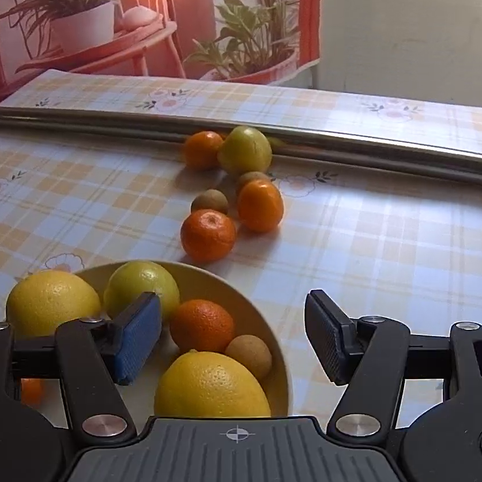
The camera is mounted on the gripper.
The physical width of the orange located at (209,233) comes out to 3.9 centimetres.
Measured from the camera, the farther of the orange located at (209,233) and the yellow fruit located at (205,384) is the orange.
